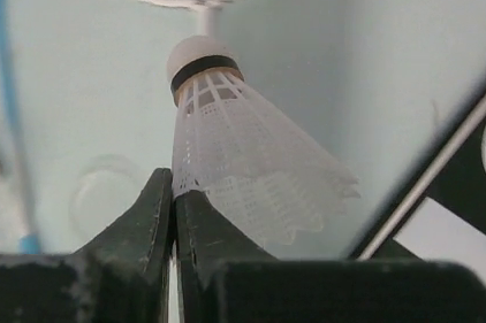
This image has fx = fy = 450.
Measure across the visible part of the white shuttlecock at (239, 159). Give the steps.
Actual size ≈ 7.0 cm
Edge pixels: (173, 93), (309, 230)
Size in pixels = √((309 - 173)² + (230 - 93)²) = 193 px
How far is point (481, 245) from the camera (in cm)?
21.6
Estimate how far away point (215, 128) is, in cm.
13.8
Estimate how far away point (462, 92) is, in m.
0.235
